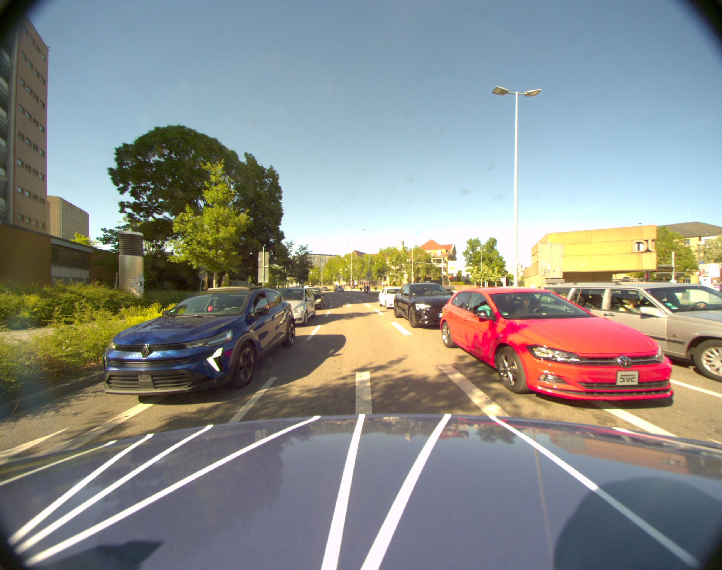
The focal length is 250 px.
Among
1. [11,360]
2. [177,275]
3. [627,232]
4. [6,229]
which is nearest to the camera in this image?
[11,360]

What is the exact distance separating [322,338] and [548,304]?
6.08m

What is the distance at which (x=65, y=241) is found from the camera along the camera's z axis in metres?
19.0

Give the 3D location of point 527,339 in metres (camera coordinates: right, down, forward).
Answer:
(2.20, 0.69, 3.39)

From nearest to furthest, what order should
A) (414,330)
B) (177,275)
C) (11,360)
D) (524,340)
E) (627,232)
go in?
(524,340)
(11,360)
(414,330)
(627,232)
(177,275)

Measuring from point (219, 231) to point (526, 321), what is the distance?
30.5ft

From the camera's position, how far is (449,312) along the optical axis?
19.7 ft

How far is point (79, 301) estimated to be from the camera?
10391mm

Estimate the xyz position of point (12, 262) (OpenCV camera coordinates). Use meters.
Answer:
(-20.14, -1.48, 14.62)

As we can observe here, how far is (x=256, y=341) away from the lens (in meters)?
4.55

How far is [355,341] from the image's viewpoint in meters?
7.67

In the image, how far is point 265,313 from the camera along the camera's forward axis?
534 centimetres

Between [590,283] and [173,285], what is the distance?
53.3 m

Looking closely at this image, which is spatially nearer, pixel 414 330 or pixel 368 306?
pixel 414 330

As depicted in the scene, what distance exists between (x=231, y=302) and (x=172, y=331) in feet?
3.72

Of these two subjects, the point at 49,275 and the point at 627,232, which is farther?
the point at 627,232

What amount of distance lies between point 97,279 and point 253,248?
13.9 metres

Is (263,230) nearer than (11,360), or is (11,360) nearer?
(11,360)

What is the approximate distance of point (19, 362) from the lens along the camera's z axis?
3.88m

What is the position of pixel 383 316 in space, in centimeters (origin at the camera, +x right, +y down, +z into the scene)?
(110, 154, 1347)

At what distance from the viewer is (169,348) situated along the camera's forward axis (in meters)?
3.27

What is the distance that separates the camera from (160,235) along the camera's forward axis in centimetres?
2970

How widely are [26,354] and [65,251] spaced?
905 inches
